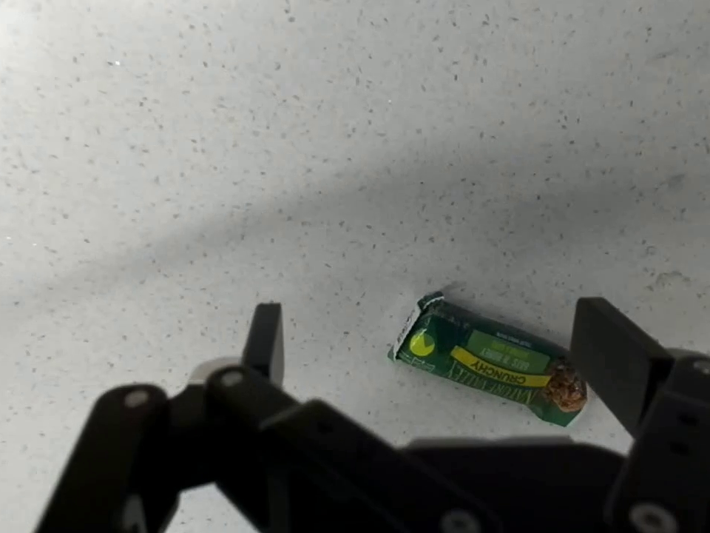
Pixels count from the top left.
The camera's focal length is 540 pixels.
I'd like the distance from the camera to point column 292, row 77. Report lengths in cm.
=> 27.6
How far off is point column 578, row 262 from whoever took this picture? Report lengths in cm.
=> 33.2
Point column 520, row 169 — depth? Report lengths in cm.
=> 30.8
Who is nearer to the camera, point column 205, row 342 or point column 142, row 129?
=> point column 142, row 129
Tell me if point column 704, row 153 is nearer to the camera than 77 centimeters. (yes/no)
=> Yes
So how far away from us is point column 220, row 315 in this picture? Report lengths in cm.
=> 31.4
